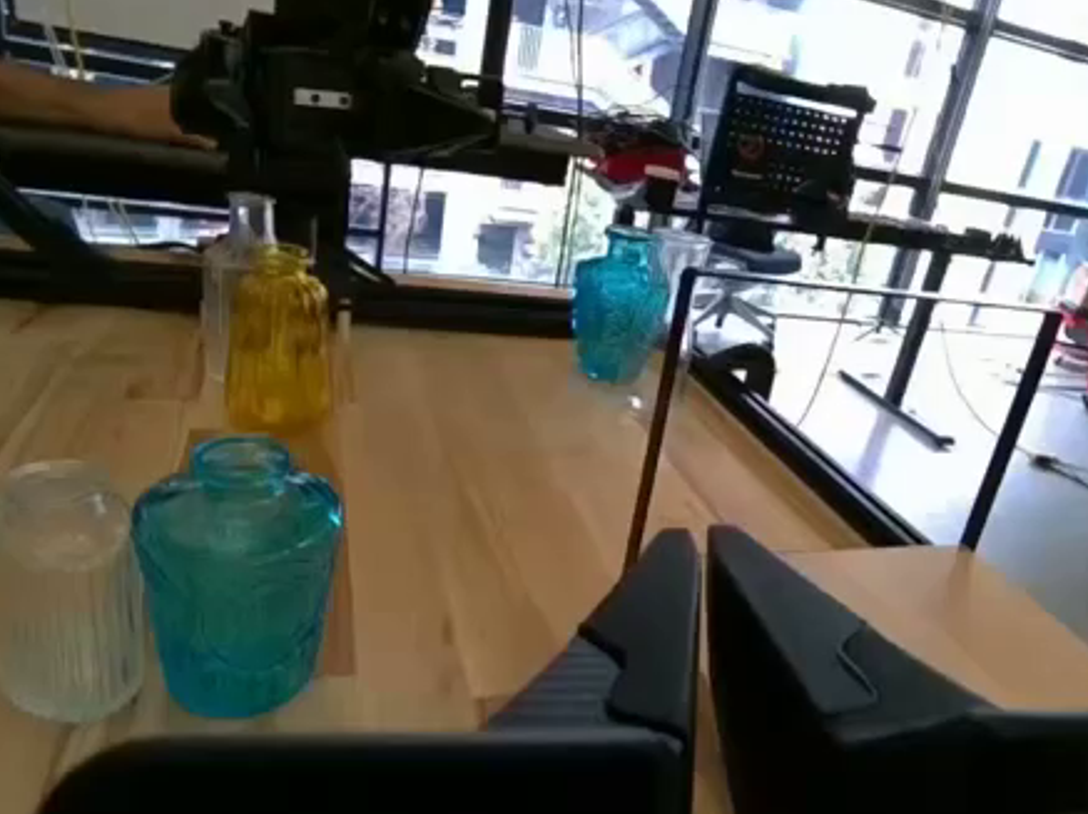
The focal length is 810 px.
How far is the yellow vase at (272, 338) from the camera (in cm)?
47.5
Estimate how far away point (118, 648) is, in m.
0.282
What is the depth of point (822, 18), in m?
3.832
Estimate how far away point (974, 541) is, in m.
0.441
